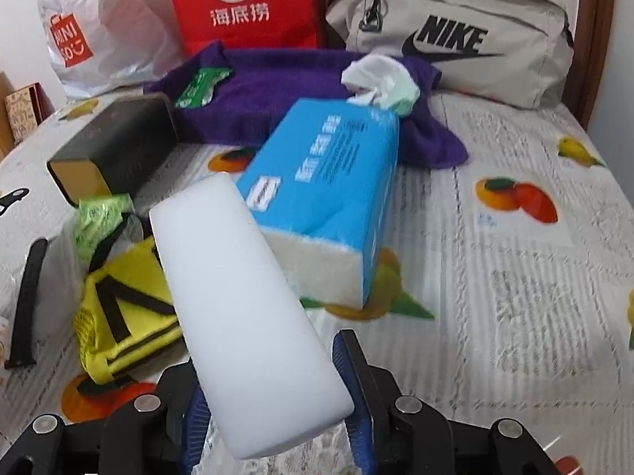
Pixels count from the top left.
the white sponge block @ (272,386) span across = 34 millimetres
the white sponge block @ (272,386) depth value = 85 millimetres
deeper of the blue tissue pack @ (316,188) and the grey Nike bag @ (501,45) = The grey Nike bag
